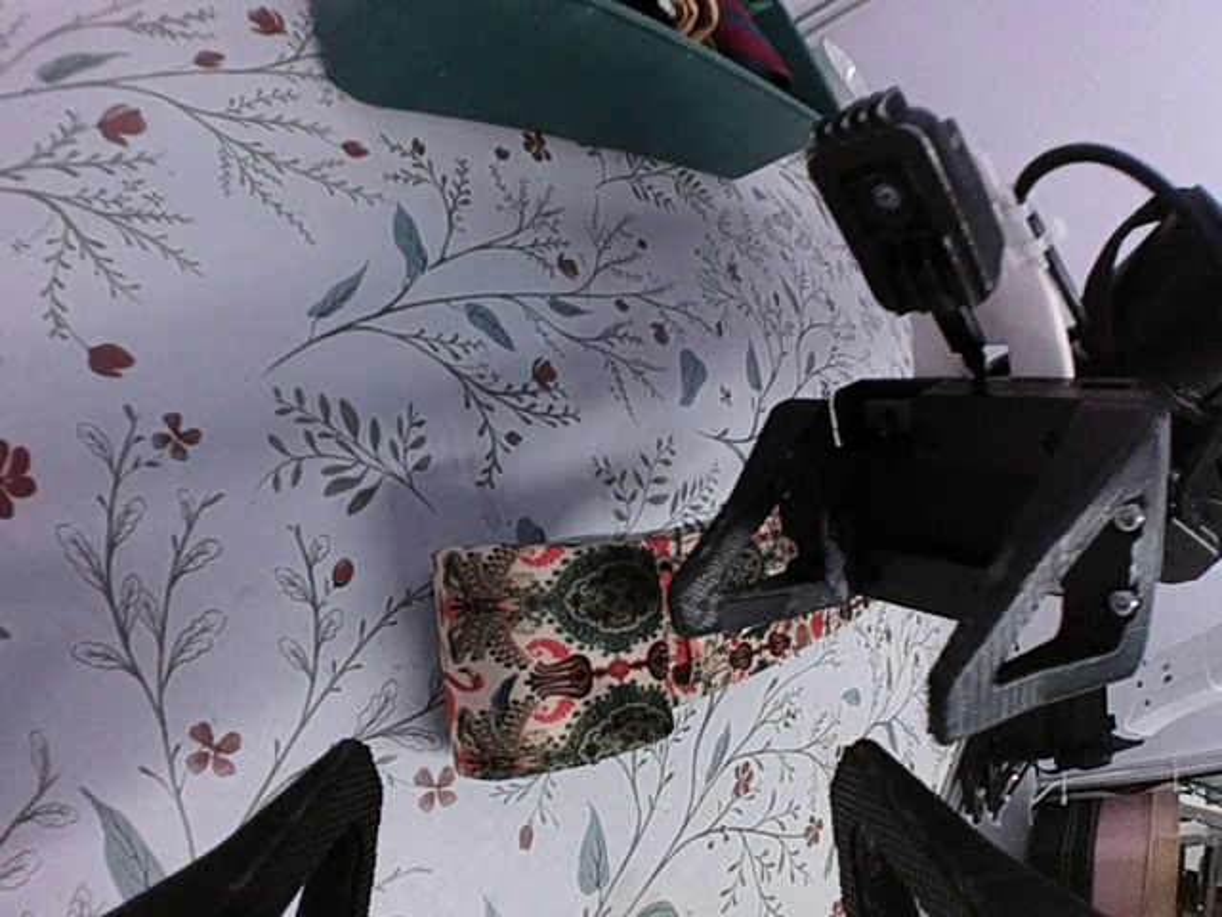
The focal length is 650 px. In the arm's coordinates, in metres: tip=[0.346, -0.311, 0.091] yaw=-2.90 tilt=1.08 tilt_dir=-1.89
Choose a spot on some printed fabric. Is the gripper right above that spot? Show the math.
Printed fabric: at (569, 669)
Where the gripper would land: (370, 740)
Offset right in the picture ≈ 0.031 m
Offset up in the picture ≈ 0.020 m
Picture right, in the arm's axes = (cos(yaw), sin(yaw)) = (cos(-2.90), sin(-2.90)) = (-0.971, -0.239)
Picture up, in the arm's axes = (-sin(yaw), cos(yaw)) = (0.239, -0.971)
Move = offset right × picture right + offset up × picture up = 0.031 × (-0.971, -0.239) + 0.020 × (0.239, -0.971) = (-0.025, -0.027) m
New position = tip + move = (0.346, -0.311) + (-0.025, -0.027) = (0.321, -0.338) m
Distance to move = √((-0.025)² + (-0.027)²) = 0.037 m
Lined up (within 0.02 m)? 0.037 ≥ 0.02, so no
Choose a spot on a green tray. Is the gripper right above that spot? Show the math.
Green tray: at (587, 71)
Where the gripper would land: (370, 740)
Offset right in the picture ≈ 0.023 m
Offset up in the picture ≈ 0.226 m
Picture right, in the arm's axes = (cos(yaw), sin(yaw)) = (cos(-2.90), sin(-2.90)) = (-0.971, -0.239)
Picture up, in the arm's axes = (-sin(yaw), cos(yaw)) = (0.239, -0.971)
Move = offset right × picture right + offset up × picture up = 0.023 × (-0.971, -0.239) + 0.226 × (0.239, -0.971) = (0.032, -0.225) m
New position = tip + move = (0.346, -0.311) + (0.032, -0.225) = (0.378, -0.536) m
Distance to move = √(0.032² + (-0.225)²) = 0.227 m
Lined up (within 0.02 m)? 0.227 ≥ 0.02, so no
